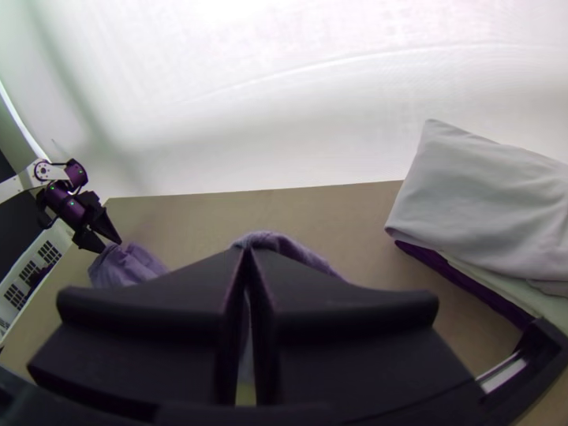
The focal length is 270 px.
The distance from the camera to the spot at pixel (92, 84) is 50.5 centimeters.
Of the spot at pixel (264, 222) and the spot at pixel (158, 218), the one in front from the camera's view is the spot at pixel (264, 222).
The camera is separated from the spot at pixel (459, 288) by 28.4 centimeters.
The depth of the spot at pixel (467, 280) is 26.0 centimeters.
